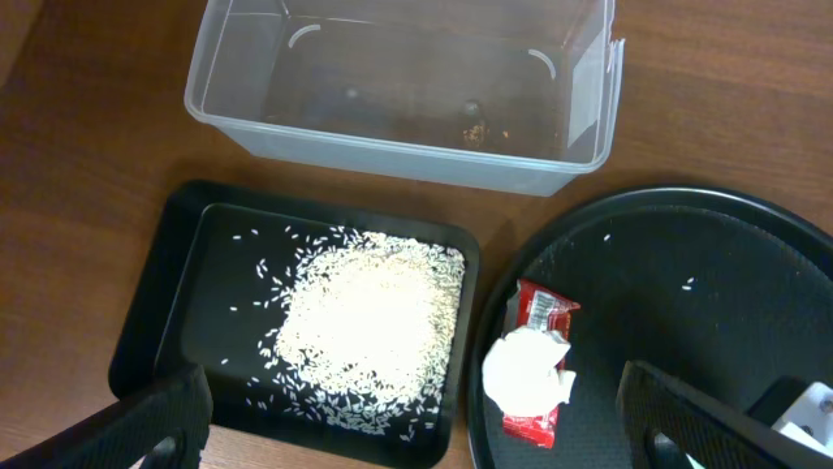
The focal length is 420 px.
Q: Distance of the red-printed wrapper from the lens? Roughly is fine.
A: The distance between the lens and the red-printed wrapper is 33 cm.
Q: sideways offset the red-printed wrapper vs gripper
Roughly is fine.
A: Measured left/right from the fingertips, the red-printed wrapper sits 9 cm to the right.
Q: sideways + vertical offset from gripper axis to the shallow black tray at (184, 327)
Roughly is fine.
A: The sideways and vertical offset from the gripper's axis to the shallow black tray at (184, 327) is 21 cm to the left and 17 cm down.
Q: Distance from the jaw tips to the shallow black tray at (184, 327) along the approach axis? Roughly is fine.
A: Moving straight along its axis, the tool tip reaches the level of the shallow black tray at (184, 327) after 23 cm.
